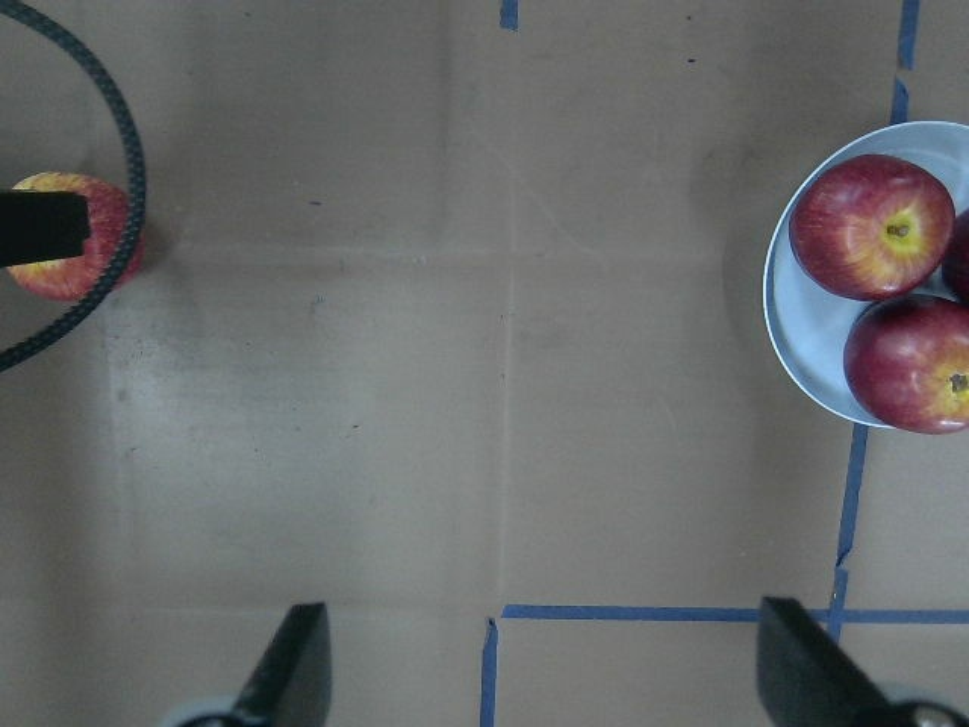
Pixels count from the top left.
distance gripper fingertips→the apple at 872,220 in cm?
~30.6 cm.
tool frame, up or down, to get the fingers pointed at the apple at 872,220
Up.
